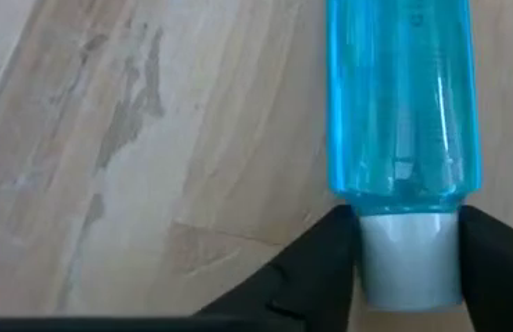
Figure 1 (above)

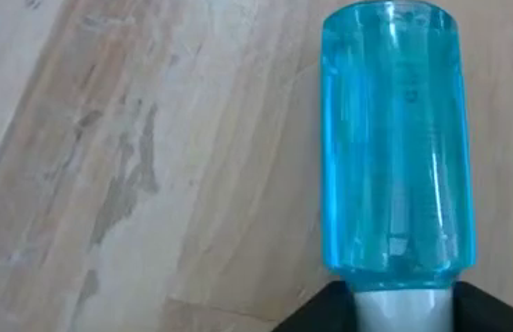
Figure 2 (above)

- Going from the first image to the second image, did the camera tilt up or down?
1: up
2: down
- 1: up
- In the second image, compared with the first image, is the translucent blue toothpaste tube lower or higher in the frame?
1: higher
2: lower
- 2: lower
